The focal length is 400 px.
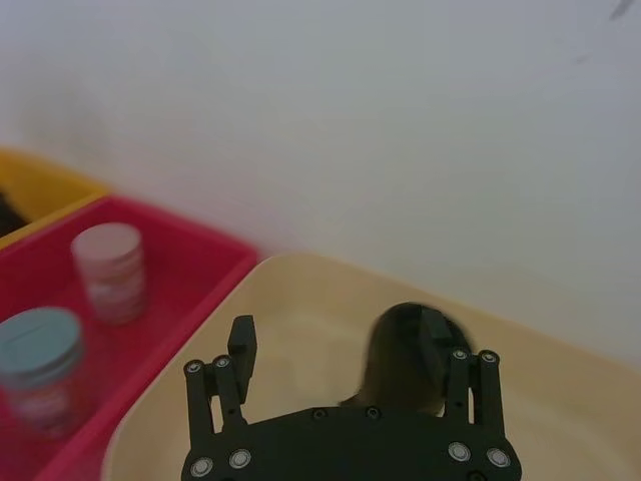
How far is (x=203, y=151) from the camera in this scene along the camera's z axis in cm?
36.9

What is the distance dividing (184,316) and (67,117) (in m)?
0.248

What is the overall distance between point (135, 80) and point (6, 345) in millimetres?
243

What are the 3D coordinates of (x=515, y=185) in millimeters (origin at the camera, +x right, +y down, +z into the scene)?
(137, -39, 277)

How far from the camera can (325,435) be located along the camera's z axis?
0.350ft

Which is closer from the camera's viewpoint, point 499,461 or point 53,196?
point 499,461

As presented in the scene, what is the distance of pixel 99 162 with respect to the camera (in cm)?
42.6

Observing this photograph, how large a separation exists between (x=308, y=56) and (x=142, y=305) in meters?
0.253

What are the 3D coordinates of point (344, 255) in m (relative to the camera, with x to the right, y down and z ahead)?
(0.020, 0.014, 0.370)

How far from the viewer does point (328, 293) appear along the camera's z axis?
1.256 feet

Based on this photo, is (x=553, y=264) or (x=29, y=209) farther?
(x=29, y=209)

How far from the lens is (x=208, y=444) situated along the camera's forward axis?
0.105m

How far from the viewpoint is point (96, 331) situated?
1.103 feet

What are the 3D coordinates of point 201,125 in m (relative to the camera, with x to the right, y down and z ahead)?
(-0.109, -0.104, 0.354)

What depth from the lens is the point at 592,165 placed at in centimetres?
25.2

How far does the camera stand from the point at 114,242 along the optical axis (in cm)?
31.2

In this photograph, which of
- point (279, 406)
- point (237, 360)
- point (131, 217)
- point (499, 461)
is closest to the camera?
point (499, 461)

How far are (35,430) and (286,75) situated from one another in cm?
30.4

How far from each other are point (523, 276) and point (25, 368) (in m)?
0.343

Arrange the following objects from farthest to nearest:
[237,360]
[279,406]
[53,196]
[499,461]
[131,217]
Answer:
[53,196] > [131,217] > [279,406] > [237,360] > [499,461]

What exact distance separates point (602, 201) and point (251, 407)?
0.976 feet

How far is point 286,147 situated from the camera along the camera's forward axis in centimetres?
33.3

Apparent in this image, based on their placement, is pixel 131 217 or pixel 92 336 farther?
pixel 131 217
